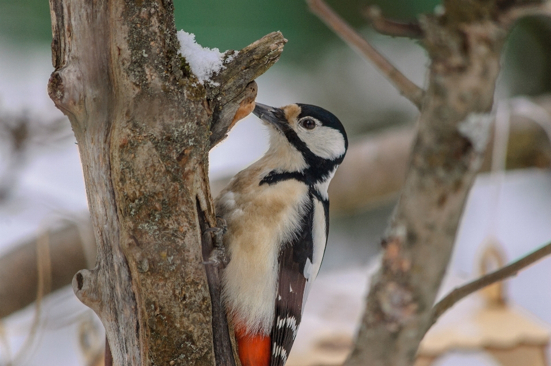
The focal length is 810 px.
Prompt: Verify: width of the bare branch seen at (241, 83) > 47 millimeters? Answer yes or no.
Response: No

Prompt: I'm curious how long the bare branch seen at (241, 83) is.
Response: Approximately 72 millimeters

